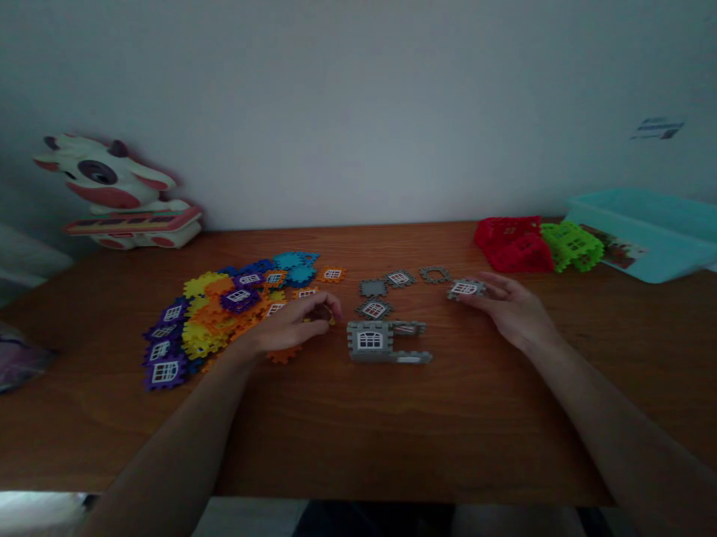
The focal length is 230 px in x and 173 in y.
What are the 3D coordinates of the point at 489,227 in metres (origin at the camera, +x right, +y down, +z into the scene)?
(0.276, -0.116, 0.485)

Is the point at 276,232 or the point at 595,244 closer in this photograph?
the point at 595,244

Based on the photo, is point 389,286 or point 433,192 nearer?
point 389,286

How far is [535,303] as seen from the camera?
29.0cm

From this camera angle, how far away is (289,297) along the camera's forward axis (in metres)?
0.431

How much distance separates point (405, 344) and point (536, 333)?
16.3cm

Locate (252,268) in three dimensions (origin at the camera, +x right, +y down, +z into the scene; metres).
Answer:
(-0.228, -0.001, 0.497)

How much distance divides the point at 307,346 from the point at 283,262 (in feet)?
0.816

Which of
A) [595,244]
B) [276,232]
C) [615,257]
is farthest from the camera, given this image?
[276,232]

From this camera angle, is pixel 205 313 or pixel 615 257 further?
pixel 615 257

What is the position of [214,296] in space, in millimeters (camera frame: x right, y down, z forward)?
(-252, 64, 407)

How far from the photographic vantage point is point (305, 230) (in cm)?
64.1

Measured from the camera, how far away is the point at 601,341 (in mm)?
332

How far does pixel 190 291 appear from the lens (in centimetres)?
43.9

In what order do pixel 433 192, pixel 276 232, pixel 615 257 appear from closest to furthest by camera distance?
pixel 615 257
pixel 276 232
pixel 433 192

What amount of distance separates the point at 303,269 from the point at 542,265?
457mm

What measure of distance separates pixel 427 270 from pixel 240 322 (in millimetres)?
355

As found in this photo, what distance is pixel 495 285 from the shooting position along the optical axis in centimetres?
35.6

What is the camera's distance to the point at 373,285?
0.439 m

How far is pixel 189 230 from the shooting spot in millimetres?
580

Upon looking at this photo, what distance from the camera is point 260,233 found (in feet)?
2.125

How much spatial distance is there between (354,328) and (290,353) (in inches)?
5.29

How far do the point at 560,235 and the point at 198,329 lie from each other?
2.138ft
